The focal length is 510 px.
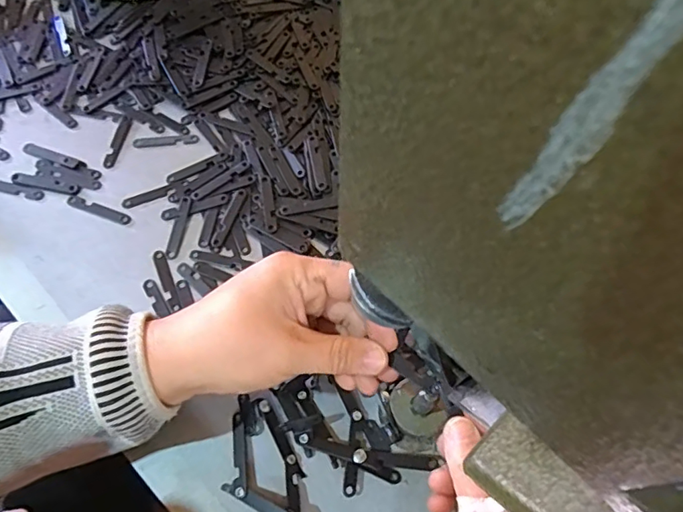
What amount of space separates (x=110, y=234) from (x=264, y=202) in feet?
0.381

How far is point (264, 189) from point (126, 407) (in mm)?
199

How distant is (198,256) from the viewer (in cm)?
38.9

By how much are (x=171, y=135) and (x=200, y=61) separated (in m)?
0.078

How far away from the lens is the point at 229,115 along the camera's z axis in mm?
448

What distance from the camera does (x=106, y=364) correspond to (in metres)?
0.261

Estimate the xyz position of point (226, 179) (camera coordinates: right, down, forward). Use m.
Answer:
(-0.091, -0.060, 0.417)

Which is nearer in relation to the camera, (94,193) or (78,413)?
(78,413)

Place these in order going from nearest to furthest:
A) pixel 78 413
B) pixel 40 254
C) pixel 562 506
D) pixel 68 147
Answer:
pixel 562 506
pixel 78 413
pixel 40 254
pixel 68 147

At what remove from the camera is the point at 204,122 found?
44.4 centimetres

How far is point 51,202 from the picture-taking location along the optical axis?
411mm

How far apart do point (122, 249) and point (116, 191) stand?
0.054m

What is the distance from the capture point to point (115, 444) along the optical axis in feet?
0.939

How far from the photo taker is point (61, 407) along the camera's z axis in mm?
259

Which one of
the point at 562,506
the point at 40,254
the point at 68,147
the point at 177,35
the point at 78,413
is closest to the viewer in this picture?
the point at 562,506

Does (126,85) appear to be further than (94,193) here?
Yes

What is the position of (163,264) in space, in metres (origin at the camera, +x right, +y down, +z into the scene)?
(-0.131, 0.007, 0.388)

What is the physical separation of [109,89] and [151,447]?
0.303m

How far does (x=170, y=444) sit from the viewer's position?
332 millimetres

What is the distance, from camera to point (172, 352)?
0.868ft

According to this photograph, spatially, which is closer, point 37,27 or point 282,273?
point 282,273

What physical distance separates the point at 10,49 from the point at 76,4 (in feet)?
0.244

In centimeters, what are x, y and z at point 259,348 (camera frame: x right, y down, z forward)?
(-4.1, 4.7, 26.1)
